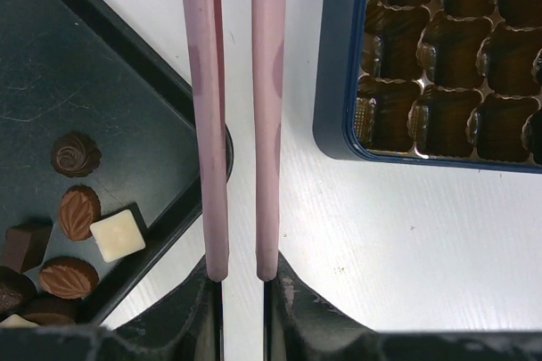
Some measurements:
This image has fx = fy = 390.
<question>If the camera turned toward the dark blue gridded box at pixel (467, 77) and badly overshot, from which edge of the view would the dark blue gridded box at pixel (467, 77) leave, right or left?
A) right B) left</question>
<answer>B</answer>
<question>With pixel x increasing to the right, is the image centre's x minus the dark blue gridded box at pixel (467, 77)'s x-coordinate negative or positive?
A) positive B) negative</question>
<answer>B</answer>
